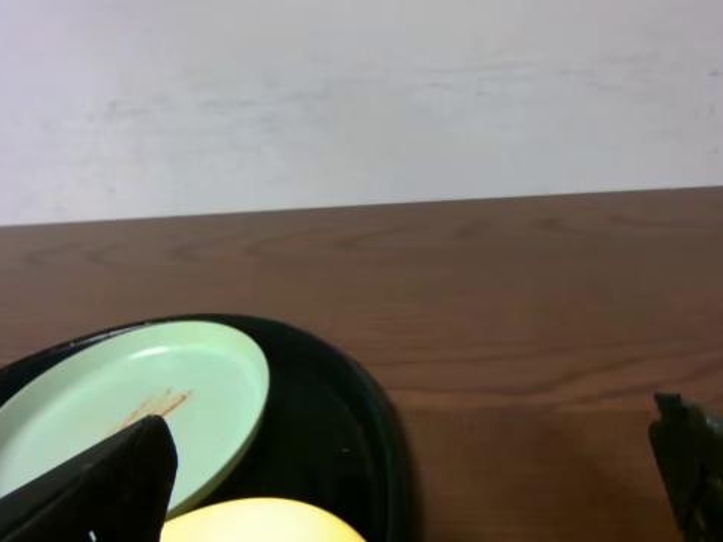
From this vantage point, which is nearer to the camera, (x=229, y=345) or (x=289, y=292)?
(x=229, y=345)

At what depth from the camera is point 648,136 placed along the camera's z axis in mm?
541

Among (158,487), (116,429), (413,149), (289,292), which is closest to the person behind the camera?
(158,487)

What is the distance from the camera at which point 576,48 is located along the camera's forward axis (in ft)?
1.660

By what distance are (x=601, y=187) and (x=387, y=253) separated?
0.288 metres

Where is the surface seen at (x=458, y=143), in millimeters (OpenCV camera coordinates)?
(117, -152, 575)

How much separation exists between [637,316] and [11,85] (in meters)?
0.718

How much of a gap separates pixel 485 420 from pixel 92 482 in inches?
10.66

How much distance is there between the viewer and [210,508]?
0.257 metres

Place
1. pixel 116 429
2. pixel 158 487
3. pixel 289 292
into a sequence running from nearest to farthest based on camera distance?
pixel 158 487 < pixel 116 429 < pixel 289 292

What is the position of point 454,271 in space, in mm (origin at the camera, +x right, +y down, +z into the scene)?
(91, 1, 472)

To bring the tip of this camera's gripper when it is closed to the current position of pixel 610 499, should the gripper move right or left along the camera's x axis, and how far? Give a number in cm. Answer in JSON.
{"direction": "right", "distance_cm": 12.6}

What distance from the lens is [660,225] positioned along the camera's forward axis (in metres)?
0.498

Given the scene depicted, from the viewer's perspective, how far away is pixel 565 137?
55.5 cm

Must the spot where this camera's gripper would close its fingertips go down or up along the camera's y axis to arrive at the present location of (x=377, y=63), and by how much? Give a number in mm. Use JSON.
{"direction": "up", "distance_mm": 263}

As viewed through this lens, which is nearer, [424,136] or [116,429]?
[116,429]

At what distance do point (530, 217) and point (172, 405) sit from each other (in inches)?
16.31

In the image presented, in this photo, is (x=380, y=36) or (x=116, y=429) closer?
(x=116, y=429)

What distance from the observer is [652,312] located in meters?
0.378

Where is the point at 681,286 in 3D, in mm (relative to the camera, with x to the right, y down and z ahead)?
(277, 14, 400)

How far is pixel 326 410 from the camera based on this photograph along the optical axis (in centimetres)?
33.4

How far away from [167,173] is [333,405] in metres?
0.432

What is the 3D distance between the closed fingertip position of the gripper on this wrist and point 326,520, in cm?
16.0

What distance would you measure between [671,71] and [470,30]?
22.4 centimetres

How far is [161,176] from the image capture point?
25.20 inches

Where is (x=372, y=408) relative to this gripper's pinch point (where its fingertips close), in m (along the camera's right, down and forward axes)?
(0.000, 0.055, 0.225)

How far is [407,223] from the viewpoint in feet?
1.895
